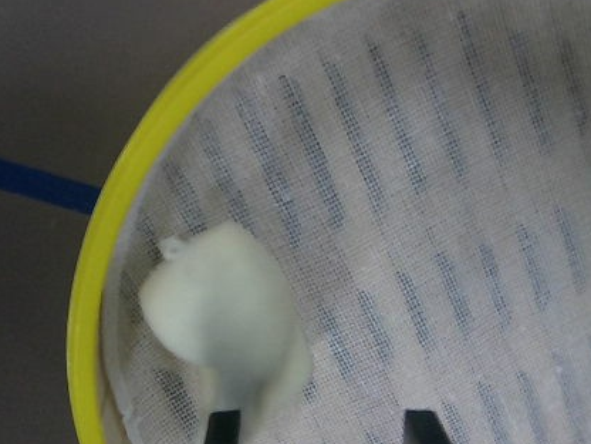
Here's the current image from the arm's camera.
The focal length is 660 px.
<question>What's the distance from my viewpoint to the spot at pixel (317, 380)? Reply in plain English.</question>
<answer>The camera is separated from the spot at pixel (317, 380) by 20.9 cm.</answer>
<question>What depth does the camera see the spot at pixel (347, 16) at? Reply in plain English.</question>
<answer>The picture puts the spot at pixel (347, 16) at a depth of 17.6 cm.</answer>
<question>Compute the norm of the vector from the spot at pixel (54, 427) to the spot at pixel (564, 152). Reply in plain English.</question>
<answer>The spot at pixel (54, 427) and the spot at pixel (564, 152) sit about 20.0 cm from each other.</answer>
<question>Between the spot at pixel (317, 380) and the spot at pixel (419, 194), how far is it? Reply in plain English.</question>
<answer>From the spot at pixel (419, 194) to the spot at pixel (317, 380) it is 6.7 cm.</answer>
